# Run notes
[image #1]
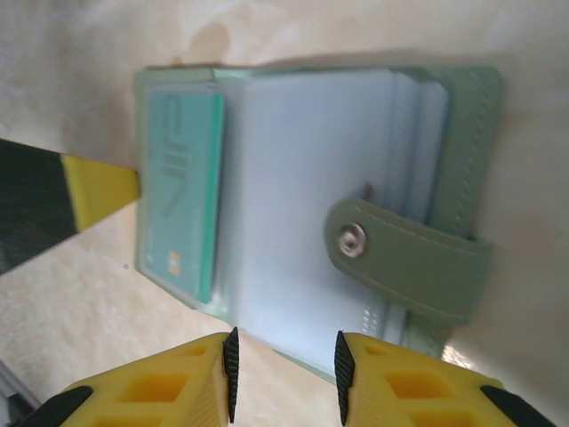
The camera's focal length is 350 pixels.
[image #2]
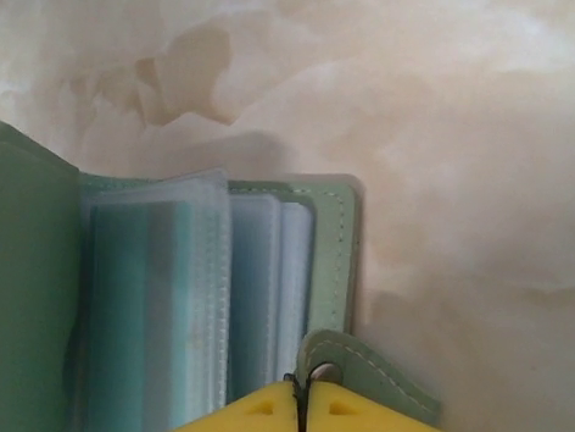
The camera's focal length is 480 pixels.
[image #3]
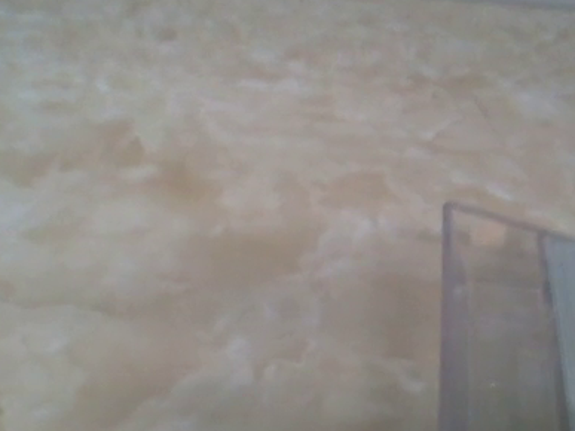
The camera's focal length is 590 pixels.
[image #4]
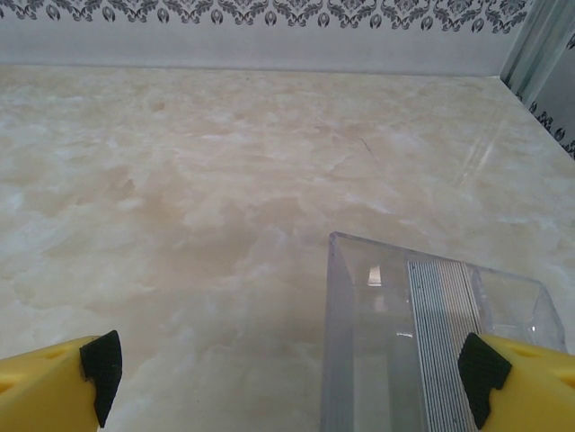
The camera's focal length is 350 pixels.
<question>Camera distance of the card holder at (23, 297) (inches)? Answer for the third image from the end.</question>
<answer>3.9</answer>
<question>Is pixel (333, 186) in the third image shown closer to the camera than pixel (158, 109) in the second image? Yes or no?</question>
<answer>no</answer>
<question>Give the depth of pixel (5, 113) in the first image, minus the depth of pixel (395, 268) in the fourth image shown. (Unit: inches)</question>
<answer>3.7</answer>
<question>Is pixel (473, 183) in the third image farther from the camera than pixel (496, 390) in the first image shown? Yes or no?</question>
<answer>yes</answer>
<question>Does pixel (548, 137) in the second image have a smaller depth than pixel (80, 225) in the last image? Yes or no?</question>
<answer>yes</answer>
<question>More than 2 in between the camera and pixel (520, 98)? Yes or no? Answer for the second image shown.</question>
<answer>yes</answer>
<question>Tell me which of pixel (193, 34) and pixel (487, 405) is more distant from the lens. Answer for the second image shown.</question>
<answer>pixel (193, 34)</answer>
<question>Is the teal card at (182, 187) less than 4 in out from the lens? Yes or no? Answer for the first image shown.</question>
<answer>no</answer>
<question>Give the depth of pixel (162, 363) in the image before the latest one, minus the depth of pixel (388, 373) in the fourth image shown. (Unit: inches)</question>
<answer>1.7</answer>
